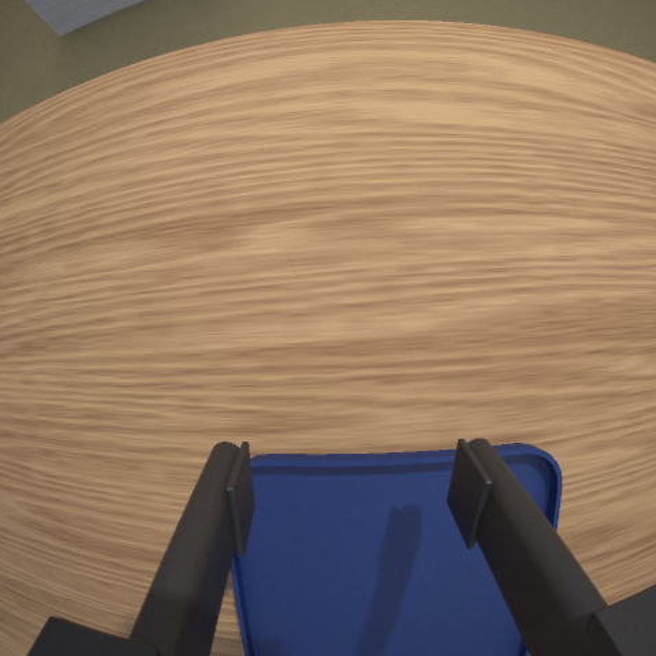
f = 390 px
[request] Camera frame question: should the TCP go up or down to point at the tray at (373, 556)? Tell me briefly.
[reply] Down from the camera's view.
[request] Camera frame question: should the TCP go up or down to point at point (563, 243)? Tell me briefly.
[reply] Up from the camera's view.
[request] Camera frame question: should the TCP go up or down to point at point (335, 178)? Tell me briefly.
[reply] Up from the camera's view.
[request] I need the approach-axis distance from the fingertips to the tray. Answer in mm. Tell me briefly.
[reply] Around 25 mm forward.
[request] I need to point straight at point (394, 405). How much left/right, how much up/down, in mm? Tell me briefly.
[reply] Roughly 20 mm right and 1 mm up.
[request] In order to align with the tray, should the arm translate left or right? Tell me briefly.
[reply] I'd say right.
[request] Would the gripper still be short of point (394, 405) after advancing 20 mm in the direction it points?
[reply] Yes
